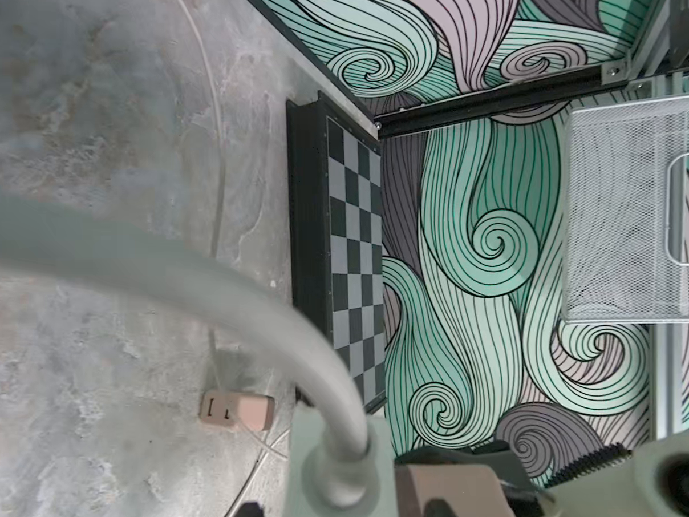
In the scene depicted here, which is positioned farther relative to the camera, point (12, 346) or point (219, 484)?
point (219, 484)

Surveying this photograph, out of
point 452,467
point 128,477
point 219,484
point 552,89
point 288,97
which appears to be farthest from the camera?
point 552,89

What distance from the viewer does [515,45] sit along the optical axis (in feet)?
1.79

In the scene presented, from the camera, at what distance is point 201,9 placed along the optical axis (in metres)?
0.33

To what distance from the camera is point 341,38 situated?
1.693 ft

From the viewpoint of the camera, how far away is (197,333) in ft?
0.97

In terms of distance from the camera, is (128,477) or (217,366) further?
(217,366)

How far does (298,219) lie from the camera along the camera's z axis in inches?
16.49

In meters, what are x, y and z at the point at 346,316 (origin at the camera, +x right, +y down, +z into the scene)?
(0.002, 0.066, 0.445)

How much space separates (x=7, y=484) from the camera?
0.591 ft

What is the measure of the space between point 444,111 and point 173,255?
0.70m

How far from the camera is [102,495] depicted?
0.722 ft

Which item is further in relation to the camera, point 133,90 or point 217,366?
point 217,366

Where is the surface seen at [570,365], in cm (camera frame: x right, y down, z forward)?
(36.1, 16.2, 60.4)

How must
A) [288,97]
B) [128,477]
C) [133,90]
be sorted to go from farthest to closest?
[288,97] → [133,90] → [128,477]

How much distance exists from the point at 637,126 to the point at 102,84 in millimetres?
597

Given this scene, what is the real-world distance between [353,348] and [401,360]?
11.50 inches

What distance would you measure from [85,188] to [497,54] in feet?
1.78

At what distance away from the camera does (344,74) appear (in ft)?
1.94

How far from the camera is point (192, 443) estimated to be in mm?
284

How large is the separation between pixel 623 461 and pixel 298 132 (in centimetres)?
37.7

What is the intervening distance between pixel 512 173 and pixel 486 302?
20.5cm

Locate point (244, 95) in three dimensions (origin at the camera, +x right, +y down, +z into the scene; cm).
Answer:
(-9.2, -14.0, 37.0)
